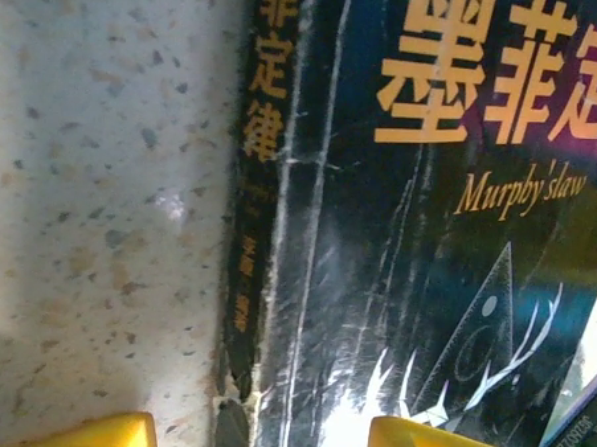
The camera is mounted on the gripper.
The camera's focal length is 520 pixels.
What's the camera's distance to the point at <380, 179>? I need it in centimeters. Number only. 8.8
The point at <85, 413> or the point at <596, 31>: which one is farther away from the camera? point at <596, 31>
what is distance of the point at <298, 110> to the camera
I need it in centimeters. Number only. 7.3
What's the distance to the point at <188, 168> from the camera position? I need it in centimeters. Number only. 7.9
